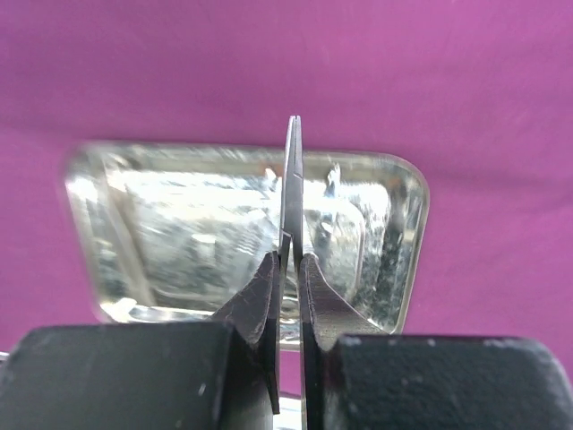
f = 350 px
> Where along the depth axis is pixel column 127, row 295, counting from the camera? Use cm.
Close to 29.6 cm.
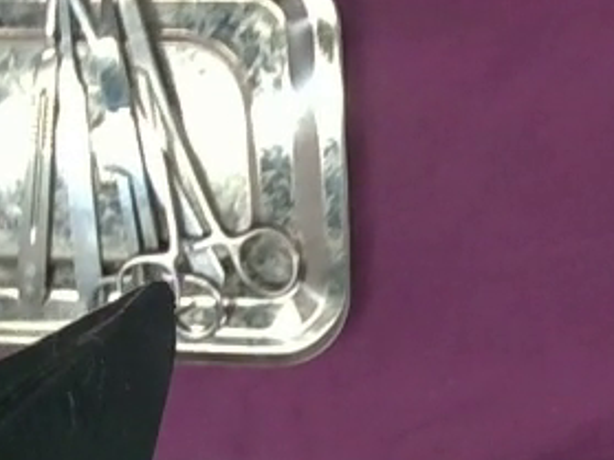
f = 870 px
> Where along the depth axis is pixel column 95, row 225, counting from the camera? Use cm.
Close to 35.7 cm.
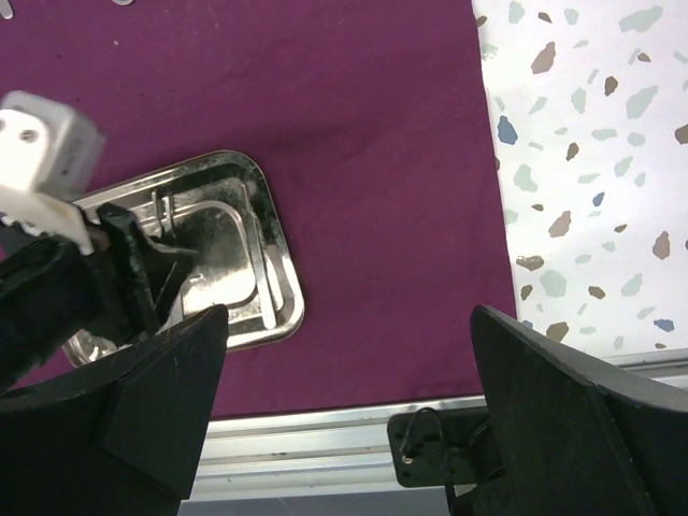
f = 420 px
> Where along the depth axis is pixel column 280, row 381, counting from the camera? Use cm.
Close to 38.9 cm.
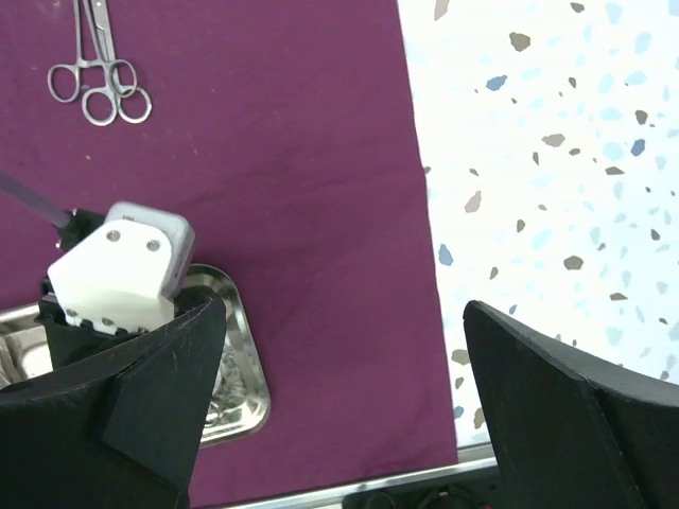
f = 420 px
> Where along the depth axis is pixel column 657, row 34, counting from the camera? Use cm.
Close to 35.9 cm.
